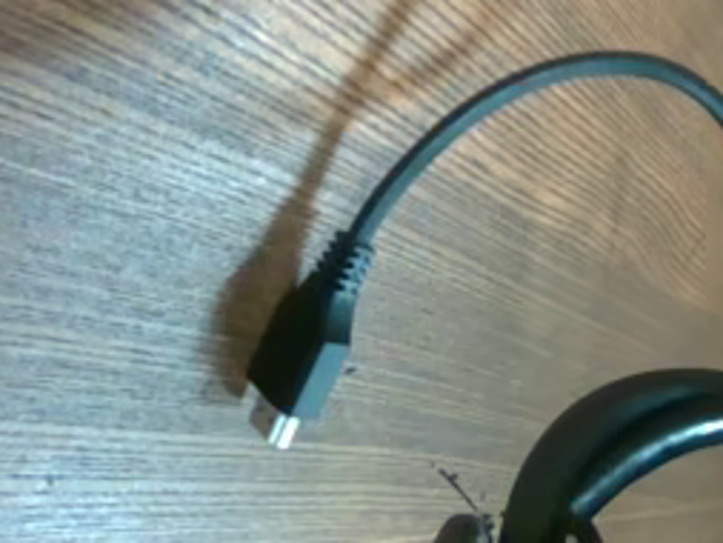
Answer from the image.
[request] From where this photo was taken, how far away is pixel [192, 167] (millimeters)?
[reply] 190 millimeters.
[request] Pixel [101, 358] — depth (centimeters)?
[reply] Its depth is about 19.7 centimeters.
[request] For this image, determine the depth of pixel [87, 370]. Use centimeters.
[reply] Estimated at 19.7 centimeters.
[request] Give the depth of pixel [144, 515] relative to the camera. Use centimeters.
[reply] It's roughly 22.8 centimeters from the lens.
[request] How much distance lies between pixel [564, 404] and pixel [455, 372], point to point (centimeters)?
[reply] roughly 8.9 centimeters
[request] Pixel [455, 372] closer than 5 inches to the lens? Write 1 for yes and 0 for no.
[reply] 0
